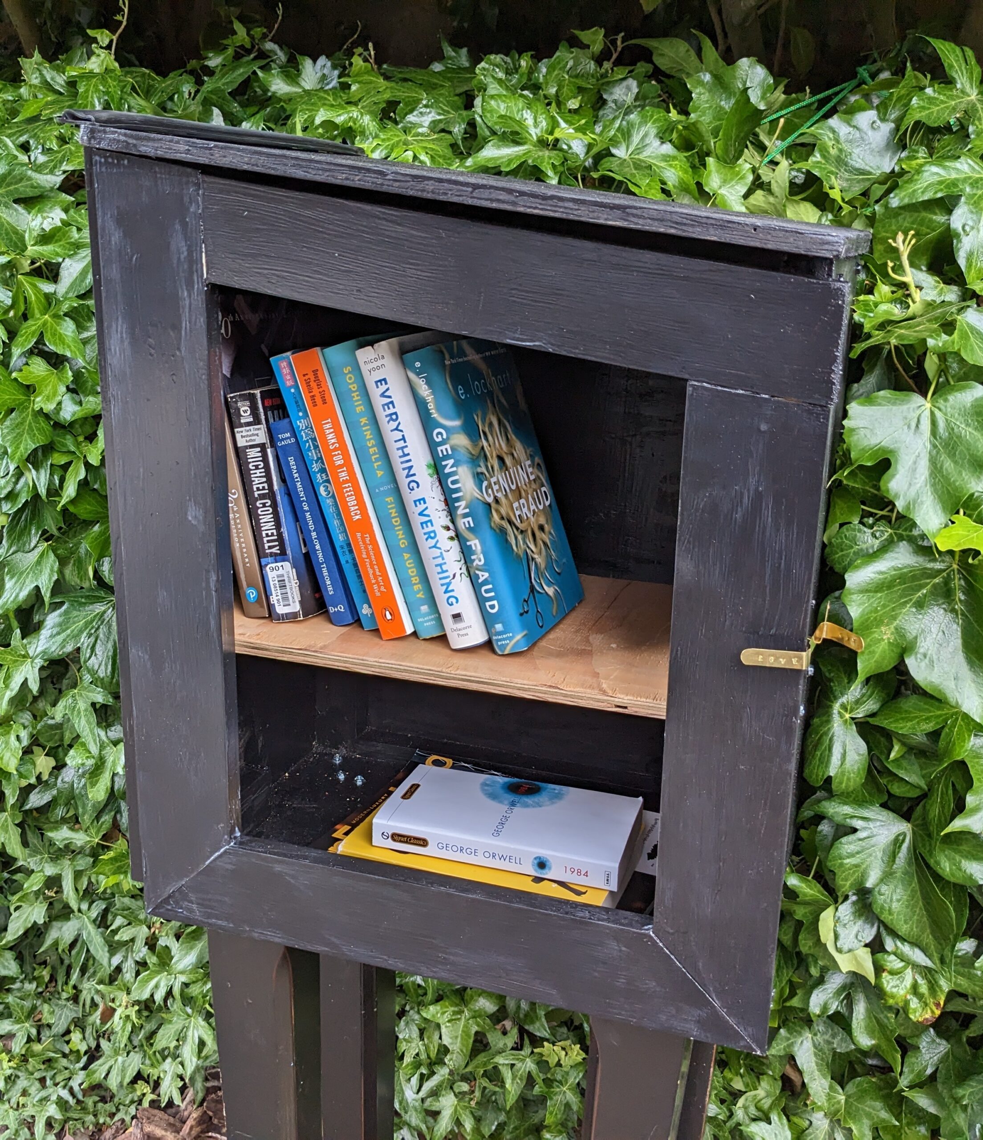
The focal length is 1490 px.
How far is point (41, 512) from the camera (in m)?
1.319
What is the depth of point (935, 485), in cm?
93.6
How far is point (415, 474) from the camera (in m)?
1.012
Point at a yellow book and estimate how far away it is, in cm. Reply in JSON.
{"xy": [364, 848], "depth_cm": 106.9}
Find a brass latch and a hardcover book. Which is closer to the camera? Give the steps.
Brass latch: pixel (798, 654), depth ~ 87.7 cm
Hardcover book: pixel (421, 489), depth ~ 101.5 cm
Comparison: 87.7 < 101.5
Closer to the camera: brass latch
